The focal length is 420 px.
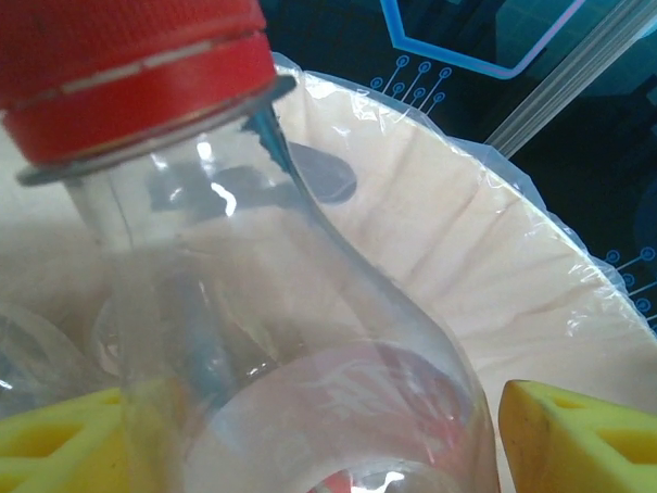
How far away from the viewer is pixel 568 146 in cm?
63.3

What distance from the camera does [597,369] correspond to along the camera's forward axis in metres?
0.155

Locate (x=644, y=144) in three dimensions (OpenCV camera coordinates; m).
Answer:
(0.413, -0.133, 0.542)

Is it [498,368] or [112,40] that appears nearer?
[112,40]

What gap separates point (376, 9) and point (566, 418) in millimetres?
500

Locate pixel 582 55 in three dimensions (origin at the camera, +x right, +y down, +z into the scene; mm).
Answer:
(358, -269, 586)

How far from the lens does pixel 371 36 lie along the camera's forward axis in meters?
0.503

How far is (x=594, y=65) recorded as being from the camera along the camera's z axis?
1.914 feet

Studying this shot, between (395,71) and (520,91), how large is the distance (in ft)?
0.735

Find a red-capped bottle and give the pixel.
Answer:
(237, 237)

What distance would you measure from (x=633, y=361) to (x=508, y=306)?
46 millimetres

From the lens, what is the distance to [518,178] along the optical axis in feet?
0.517

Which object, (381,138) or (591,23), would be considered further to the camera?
(591,23)

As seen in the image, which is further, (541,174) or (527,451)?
(541,174)

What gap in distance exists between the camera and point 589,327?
15.4 cm

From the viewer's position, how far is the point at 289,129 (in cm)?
14.9

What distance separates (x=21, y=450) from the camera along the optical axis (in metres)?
0.067

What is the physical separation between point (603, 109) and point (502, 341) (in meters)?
0.563
